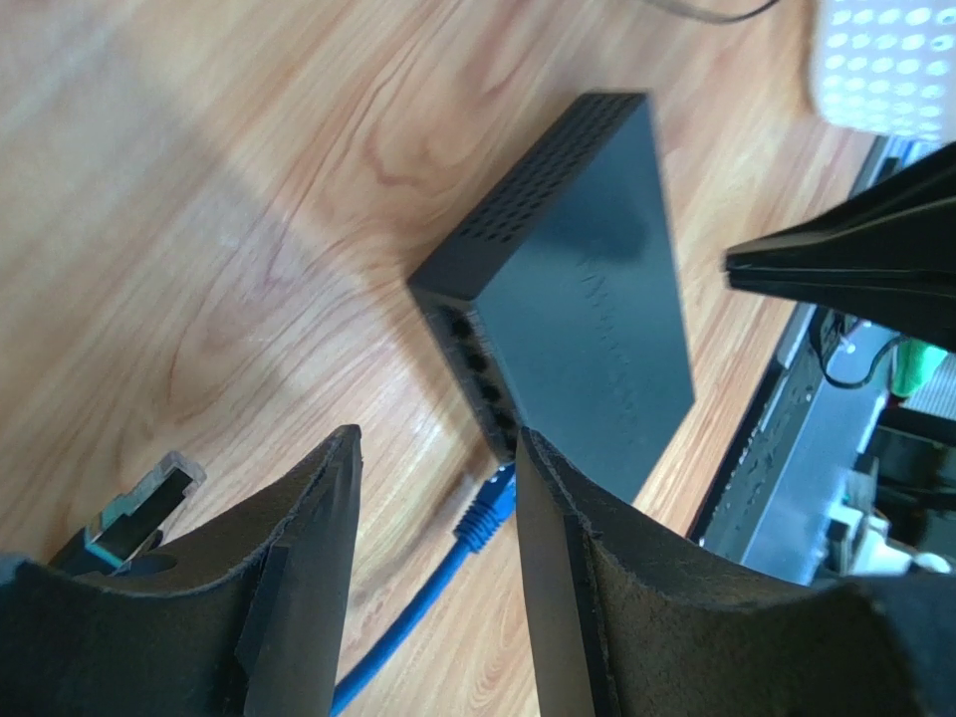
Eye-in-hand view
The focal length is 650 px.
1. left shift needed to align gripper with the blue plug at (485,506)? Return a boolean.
false
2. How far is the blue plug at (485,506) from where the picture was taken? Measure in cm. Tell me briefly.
21.8cm, roughly.
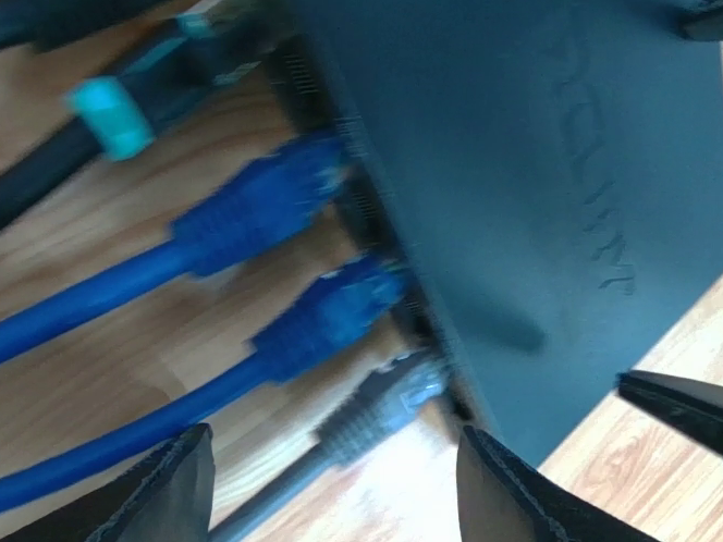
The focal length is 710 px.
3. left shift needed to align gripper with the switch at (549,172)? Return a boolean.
false
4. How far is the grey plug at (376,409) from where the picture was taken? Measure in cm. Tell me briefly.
15.9cm, roughly.
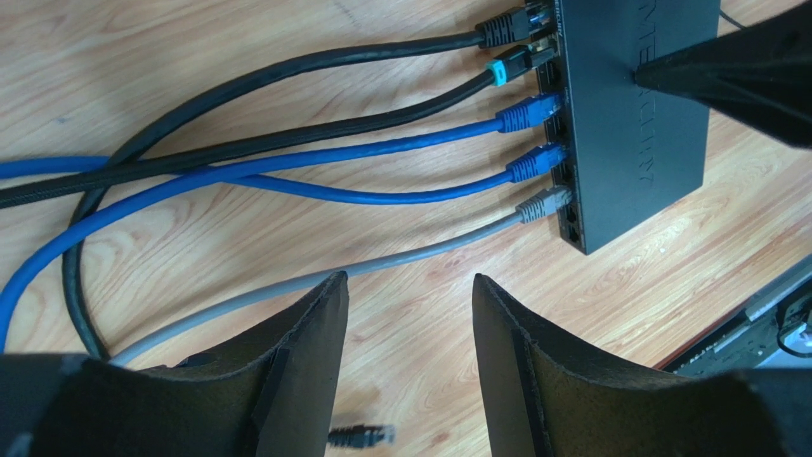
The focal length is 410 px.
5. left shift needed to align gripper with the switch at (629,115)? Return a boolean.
false
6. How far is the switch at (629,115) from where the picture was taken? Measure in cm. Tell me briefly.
22.4cm, roughly.
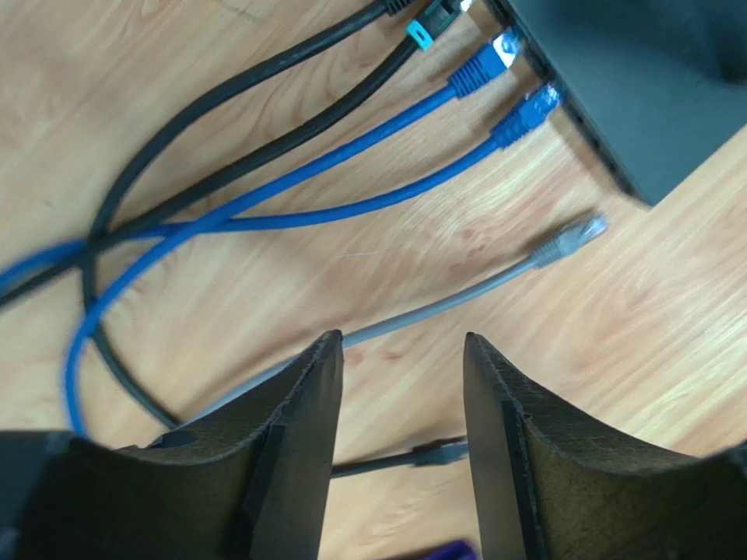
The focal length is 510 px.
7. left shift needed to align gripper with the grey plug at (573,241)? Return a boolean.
false
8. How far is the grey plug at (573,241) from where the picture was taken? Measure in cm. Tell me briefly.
25.6cm, roughly.
